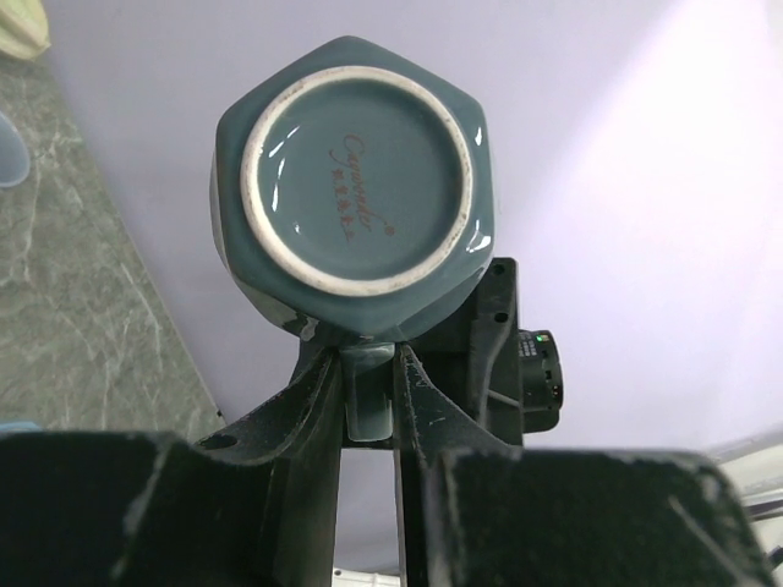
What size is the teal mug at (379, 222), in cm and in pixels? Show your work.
Real size ≈ 6.4 cm
Edges: (271, 78), (448, 314)
Size in pixels = sqrt((448 - 271)^2 + (314 - 78)^2) = 295 px
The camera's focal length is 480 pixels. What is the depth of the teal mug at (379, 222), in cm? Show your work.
Distance = focal length * real size / size in pixels = 480 * 6.4 / 295 = 10.4 cm
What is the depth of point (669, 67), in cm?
60.0
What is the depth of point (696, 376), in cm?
70.5
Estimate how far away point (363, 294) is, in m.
0.10
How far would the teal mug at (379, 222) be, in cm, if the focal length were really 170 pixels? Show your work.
Distance = focal length * real size / size in pixels = 170 * 6.4 / 295 = 3.7 cm
